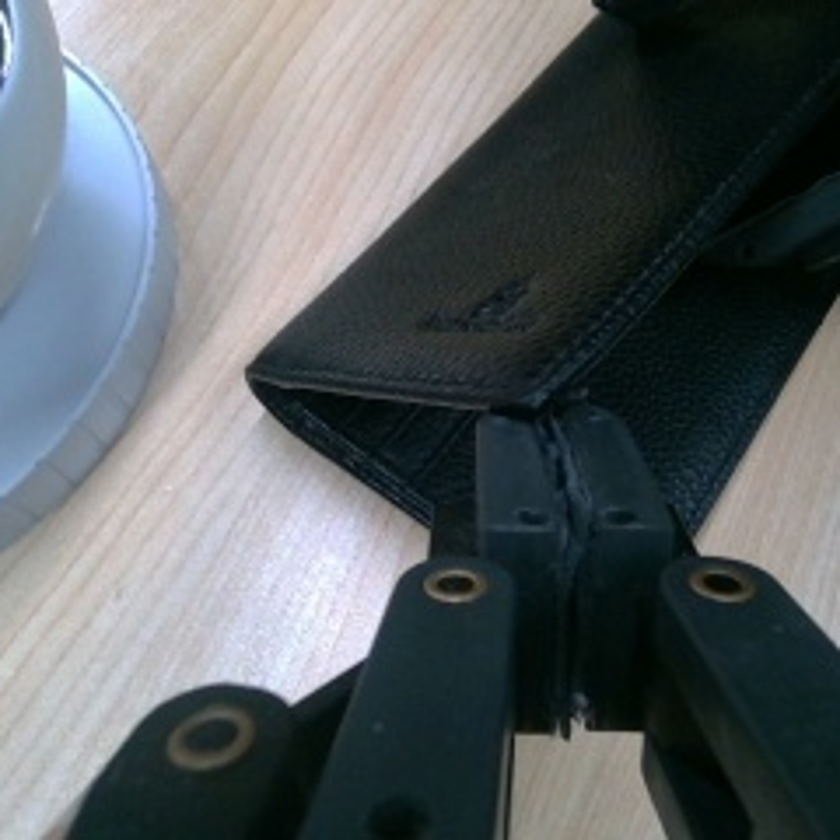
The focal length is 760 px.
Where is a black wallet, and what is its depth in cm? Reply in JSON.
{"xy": [533, 295], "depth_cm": 14.1}
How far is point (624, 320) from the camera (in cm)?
11.6
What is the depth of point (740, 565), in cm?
7.7
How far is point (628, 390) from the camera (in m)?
0.178
